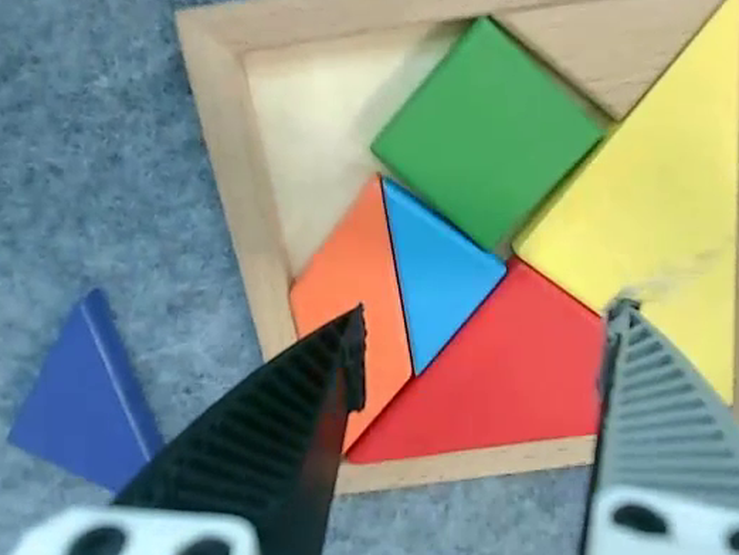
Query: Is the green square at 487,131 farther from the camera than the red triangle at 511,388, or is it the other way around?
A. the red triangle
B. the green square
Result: A
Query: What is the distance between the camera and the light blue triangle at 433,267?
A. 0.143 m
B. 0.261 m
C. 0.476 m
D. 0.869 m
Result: A
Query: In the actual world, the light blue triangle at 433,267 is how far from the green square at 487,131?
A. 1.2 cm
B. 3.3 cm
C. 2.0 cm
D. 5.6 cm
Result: B
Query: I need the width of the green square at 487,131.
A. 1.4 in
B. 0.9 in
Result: A
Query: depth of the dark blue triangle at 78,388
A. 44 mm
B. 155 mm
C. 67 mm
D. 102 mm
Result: B
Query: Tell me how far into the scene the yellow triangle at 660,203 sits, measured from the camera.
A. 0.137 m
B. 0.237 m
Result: A
